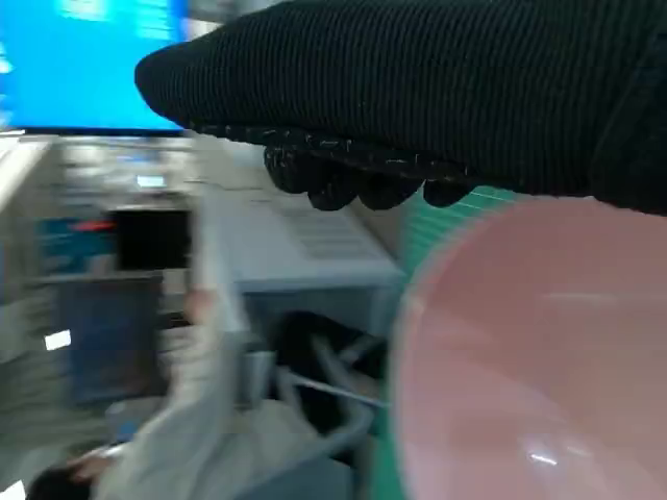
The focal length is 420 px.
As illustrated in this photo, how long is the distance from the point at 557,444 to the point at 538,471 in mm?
13

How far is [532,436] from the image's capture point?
0.17 m

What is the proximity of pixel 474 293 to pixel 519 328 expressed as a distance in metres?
0.02

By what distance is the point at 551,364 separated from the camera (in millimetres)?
160

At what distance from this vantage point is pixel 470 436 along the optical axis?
171 millimetres

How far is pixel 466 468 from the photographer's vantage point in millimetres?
168

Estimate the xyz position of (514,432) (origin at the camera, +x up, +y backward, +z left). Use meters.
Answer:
(-0.074, -0.168, -0.073)

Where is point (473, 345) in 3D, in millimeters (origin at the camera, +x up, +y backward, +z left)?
(-39, -170, -57)

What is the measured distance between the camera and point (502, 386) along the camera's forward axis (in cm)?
16.8

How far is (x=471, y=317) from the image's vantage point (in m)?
0.17

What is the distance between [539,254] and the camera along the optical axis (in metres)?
0.15

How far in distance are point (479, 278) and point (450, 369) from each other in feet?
0.14

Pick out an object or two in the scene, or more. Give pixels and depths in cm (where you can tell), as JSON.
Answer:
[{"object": "blurred person", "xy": [207, 427]}, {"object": "bowl", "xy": [521, 365], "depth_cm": 16.5}, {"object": "glove", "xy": [417, 94]}]

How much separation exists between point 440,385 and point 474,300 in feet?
0.13

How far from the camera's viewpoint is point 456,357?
0.17 m
